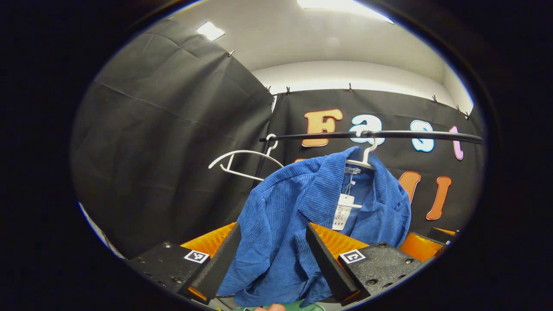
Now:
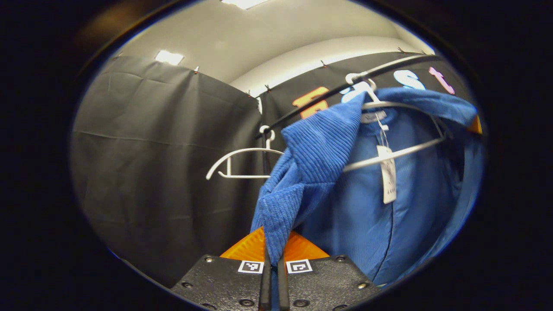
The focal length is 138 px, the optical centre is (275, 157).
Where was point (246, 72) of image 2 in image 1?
[274, 65]
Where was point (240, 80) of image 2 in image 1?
[265, 71]
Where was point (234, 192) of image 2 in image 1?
[221, 178]
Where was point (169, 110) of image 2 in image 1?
[190, 85]
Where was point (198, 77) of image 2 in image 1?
[230, 61]
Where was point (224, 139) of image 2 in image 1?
[230, 125]
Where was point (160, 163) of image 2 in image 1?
[164, 133]
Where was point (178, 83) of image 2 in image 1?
[209, 61]
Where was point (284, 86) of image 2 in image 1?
[303, 95]
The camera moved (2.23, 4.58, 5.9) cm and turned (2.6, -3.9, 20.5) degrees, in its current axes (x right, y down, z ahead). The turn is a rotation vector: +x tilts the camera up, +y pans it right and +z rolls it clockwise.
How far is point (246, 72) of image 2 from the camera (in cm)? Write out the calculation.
In image 1: (274, 65)
Lens distortion: too large to triangulate
Depth by eye ≈ 188.4 cm
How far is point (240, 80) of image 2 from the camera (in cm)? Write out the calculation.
In image 1: (265, 71)
Lens distortion: too large to triangulate
Depth by eye ≈ 198.8 cm
